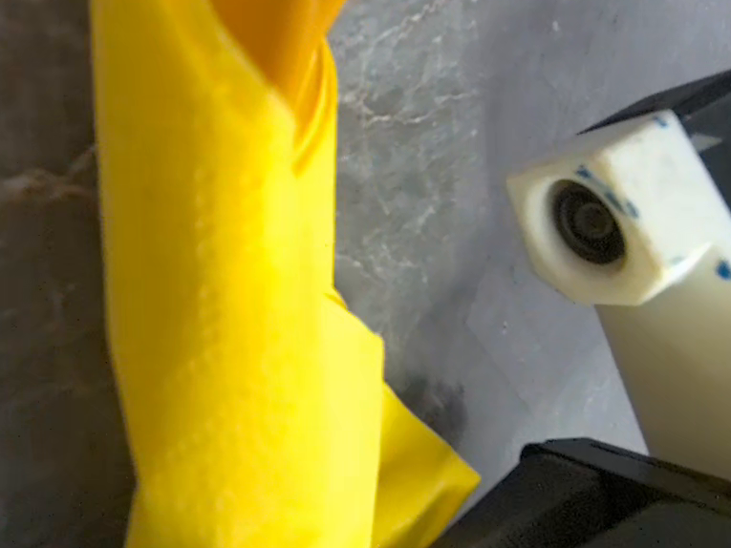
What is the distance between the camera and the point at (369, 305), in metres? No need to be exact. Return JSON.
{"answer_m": 0.13}

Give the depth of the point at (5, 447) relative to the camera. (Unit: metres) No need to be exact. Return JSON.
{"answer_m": 0.07}

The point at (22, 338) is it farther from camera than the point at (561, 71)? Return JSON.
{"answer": false}

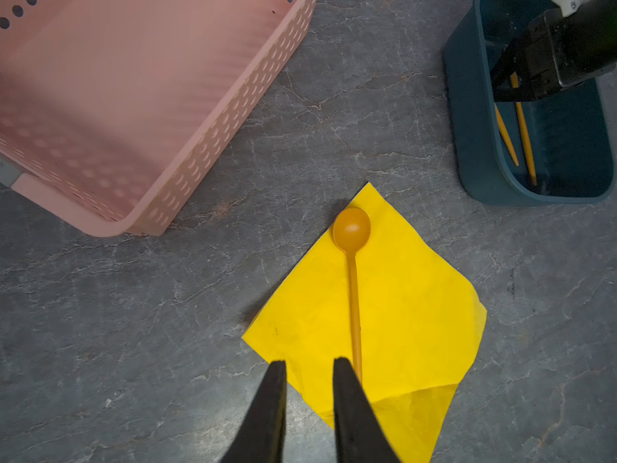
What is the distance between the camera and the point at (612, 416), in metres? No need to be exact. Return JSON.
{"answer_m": 0.33}

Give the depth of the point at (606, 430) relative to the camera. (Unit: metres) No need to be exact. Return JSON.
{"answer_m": 0.32}

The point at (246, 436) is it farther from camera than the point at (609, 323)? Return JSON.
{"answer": false}

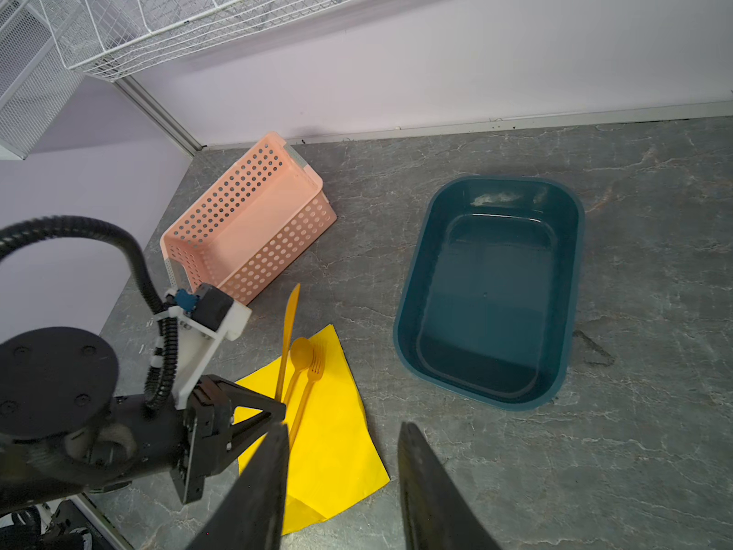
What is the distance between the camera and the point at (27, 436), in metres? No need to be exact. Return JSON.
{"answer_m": 0.13}

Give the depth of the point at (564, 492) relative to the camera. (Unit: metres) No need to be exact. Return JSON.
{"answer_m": 0.32}

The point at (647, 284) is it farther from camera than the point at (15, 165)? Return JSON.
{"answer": false}

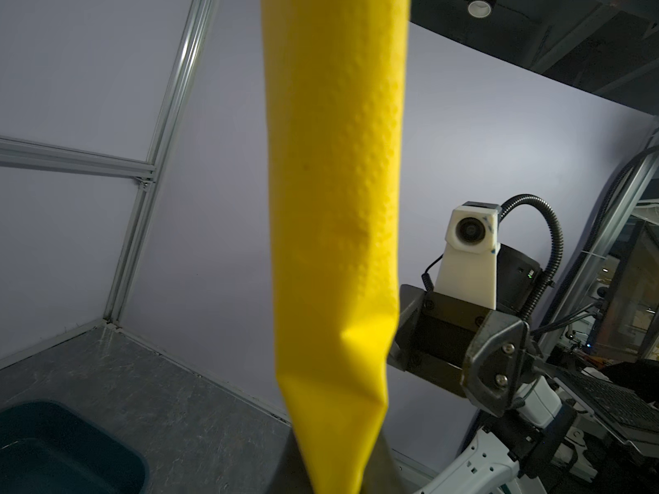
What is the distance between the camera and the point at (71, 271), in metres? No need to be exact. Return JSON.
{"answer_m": 0.62}

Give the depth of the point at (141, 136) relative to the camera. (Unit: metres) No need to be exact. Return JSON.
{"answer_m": 0.65}

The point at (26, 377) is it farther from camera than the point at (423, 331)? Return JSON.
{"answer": true}

